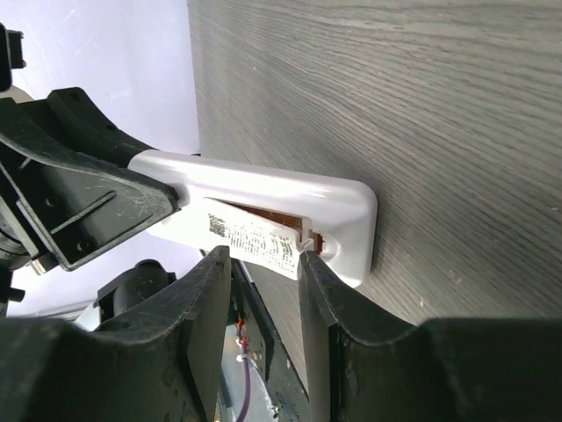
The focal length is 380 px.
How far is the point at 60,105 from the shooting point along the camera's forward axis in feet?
0.748

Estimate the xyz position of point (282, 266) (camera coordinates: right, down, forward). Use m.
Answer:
(0.000, 0.024, 0.165)

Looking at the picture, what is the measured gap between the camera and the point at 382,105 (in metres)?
0.144

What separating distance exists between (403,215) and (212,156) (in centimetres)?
38.1

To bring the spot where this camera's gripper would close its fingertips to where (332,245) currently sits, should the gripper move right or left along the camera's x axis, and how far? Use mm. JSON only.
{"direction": "right", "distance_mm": 29}

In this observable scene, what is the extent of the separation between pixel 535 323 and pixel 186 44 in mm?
609

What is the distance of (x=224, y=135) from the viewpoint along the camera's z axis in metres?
0.407

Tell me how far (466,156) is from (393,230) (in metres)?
0.047

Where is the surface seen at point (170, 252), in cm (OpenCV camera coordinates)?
(-21.5, 8.1, 73.2)

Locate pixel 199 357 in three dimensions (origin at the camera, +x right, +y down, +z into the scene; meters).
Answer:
(-0.017, 0.031, 0.080)

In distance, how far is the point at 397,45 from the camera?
0.428 ft

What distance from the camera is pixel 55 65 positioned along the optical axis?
0.516m

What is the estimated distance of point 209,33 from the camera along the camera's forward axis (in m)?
0.386

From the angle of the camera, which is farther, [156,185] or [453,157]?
[156,185]

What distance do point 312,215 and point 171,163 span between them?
7.5 cm

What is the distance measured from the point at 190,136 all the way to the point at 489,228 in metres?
0.591

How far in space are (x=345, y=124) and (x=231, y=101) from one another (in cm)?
20.8

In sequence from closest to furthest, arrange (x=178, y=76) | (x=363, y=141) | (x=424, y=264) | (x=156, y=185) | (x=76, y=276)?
(x=424, y=264) < (x=363, y=141) < (x=156, y=185) < (x=178, y=76) < (x=76, y=276)

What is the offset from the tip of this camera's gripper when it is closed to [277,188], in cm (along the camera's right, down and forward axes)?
(0.5, -2.7, 1.3)

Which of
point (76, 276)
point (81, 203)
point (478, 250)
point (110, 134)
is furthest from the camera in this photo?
point (76, 276)

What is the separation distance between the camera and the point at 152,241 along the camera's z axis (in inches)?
27.82

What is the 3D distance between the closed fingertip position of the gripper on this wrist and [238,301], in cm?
29.8

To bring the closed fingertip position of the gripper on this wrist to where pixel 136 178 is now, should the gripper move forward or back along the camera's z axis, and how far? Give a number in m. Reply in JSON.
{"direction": "forward", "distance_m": 0.036}

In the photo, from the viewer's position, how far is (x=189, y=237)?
192 millimetres

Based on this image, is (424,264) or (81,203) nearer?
(424,264)

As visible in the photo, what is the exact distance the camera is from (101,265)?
0.694 metres

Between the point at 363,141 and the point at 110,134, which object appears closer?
the point at 363,141
